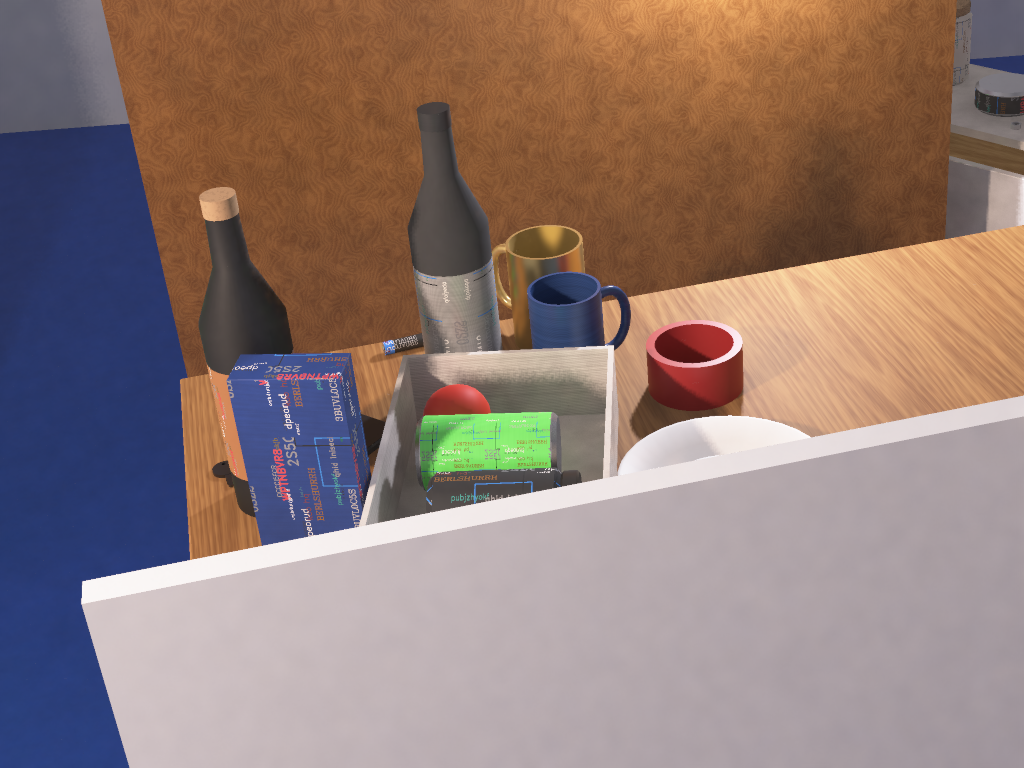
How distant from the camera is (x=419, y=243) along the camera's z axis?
148.0 cm

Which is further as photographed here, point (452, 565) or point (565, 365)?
point (565, 365)

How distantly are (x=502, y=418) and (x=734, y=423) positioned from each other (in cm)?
22.9

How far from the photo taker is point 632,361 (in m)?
1.619

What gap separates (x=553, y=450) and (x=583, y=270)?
0.314m

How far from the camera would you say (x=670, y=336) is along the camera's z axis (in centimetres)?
157.6

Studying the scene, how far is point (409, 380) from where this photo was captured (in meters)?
1.520

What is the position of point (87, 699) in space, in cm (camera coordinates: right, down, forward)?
(-69.9, 51.9, 263.8)

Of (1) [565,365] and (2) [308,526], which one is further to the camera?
(1) [565,365]

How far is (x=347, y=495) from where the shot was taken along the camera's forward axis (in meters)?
1.331

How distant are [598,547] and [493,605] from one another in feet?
0.219

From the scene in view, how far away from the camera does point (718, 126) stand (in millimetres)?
1929

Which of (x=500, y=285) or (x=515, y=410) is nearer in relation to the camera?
(x=515, y=410)

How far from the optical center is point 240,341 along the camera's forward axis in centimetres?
134.6

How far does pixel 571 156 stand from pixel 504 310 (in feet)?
0.701

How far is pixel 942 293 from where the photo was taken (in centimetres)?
167.9

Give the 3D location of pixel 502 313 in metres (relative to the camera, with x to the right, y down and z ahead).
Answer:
(-0.012, -0.088, 1.993)
